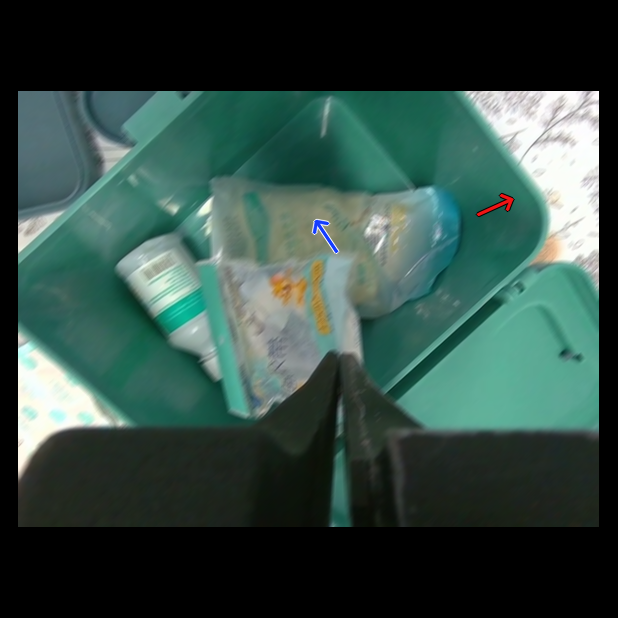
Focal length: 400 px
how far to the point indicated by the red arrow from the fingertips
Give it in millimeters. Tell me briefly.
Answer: I'd put it at 126 millimeters.
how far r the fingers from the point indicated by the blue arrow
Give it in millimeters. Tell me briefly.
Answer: I estimate 121 millimeters.
